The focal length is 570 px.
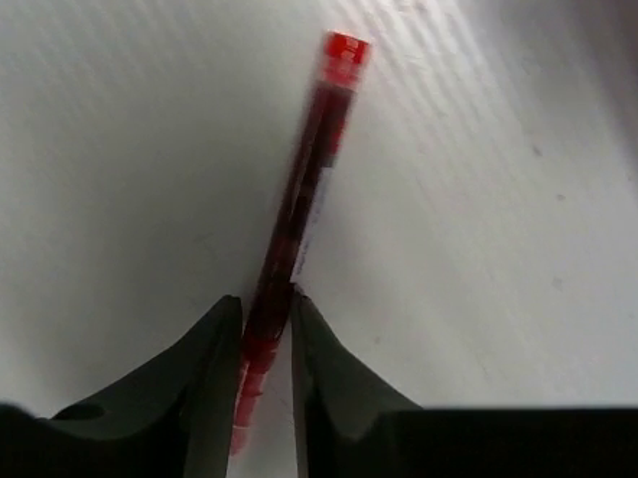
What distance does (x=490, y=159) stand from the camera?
139 mm

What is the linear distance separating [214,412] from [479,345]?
0.290 ft

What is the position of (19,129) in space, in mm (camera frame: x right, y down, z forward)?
(-70, -26, 128)

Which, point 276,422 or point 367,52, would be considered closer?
point 367,52

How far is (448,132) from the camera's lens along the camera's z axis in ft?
0.45

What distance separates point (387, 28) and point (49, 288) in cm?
10.5

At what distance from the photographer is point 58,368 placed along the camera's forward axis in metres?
0.15

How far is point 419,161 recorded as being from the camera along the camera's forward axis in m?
0.14

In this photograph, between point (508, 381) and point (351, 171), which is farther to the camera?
point (508, 381)

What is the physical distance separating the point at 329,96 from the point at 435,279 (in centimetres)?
5.5

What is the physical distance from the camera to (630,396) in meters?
0.17

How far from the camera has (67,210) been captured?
0.446 feet

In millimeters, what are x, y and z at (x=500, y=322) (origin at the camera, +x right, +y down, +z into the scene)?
(49, 23, 155)

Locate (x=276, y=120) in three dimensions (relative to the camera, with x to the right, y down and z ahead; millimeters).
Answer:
(-10, -28, 132)

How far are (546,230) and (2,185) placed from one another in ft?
0.45

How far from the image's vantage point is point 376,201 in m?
0.14

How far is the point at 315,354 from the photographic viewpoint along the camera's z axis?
10.1 centimetres

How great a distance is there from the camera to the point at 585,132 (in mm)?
138

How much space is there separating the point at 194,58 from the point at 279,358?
0.08m

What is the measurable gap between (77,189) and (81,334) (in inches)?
1.58
